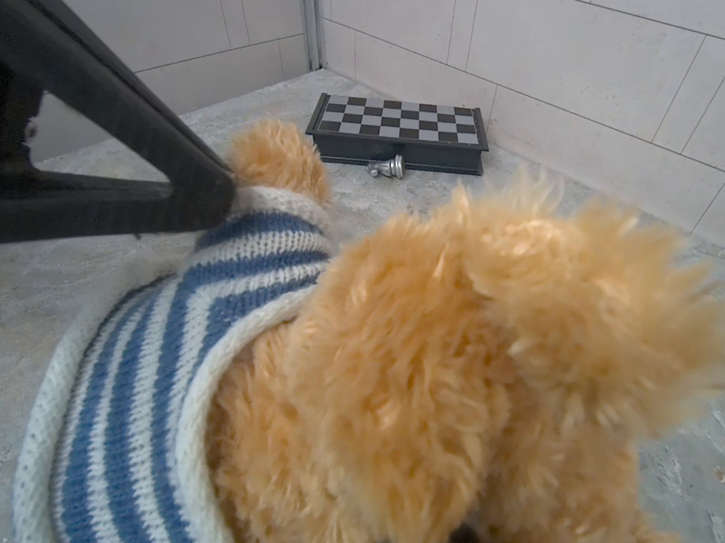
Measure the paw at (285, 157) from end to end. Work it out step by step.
Physical span ~ 3.3 cm
Endpoints: (231, 145), (324, 167)
Span in pixels = sqrt((324 - 231)**2 + (167 - 145)**2) = 96 px
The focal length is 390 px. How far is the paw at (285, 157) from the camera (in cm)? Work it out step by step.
Depth = focal length * physical span / span in pixels = 390 * 3.3 / 96 = 13.4 cm
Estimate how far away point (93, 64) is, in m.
0.091
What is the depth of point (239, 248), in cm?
12.2
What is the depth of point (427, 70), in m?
0.682
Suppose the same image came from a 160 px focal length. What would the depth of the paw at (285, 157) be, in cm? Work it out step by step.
Depth = focal length * physical span / span in pixels = 160 * 3.3 / 96 = 5.5 cm
